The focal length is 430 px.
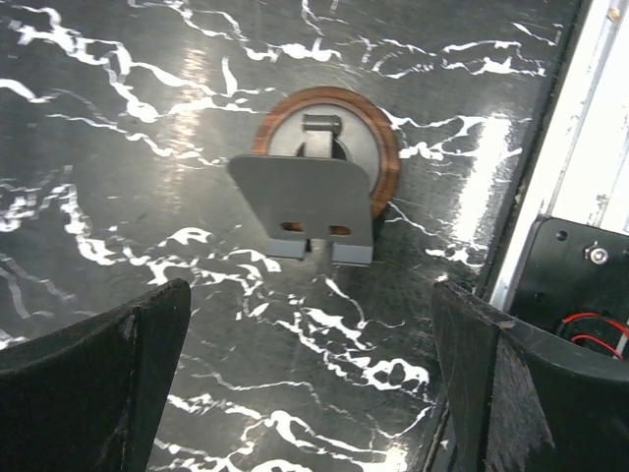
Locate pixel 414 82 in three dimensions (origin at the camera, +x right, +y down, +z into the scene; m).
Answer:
(0.061, -0.094, 0.258)

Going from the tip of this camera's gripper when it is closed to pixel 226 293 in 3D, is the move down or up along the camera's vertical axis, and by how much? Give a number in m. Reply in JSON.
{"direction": "down", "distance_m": 0.021}

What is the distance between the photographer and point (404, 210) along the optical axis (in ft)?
0.889

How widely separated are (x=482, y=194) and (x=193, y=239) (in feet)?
0.637

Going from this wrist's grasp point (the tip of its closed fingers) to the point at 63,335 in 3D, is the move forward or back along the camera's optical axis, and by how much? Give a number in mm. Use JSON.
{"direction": "back", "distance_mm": 54}

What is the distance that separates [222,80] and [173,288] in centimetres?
18.5

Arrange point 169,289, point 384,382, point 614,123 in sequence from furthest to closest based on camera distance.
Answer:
point 384,382 > point 614,123 > point 169,289

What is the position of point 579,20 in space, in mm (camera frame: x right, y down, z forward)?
(152, -124, 237)

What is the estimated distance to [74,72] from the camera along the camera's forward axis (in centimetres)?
29.5

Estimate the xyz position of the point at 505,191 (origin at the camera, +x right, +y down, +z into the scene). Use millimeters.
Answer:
(118, -28, 259)

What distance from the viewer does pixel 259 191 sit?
0.223m

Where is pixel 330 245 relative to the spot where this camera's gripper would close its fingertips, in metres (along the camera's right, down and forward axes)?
(0.013, -0.013, 0.134)

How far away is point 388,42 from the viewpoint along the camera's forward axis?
0.257 metres

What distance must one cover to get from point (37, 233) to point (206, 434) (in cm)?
19.5

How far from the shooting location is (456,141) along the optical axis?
259 mm

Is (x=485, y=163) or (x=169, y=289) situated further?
(x=485, y=163)

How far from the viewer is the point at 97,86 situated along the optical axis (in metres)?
0.293

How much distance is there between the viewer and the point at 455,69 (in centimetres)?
25.2

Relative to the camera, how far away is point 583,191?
0.823 feet

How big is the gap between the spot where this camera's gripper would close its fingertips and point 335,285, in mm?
139

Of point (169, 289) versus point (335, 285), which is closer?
point (169, 289)

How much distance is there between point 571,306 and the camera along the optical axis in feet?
0.846

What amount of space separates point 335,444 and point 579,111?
0.273 metres

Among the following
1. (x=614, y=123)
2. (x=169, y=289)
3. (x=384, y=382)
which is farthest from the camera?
(x=384, y=382)

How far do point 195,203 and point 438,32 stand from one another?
0.189 metres

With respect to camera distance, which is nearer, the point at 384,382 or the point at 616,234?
the point at 616,234

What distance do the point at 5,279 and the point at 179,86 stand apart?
204 mm
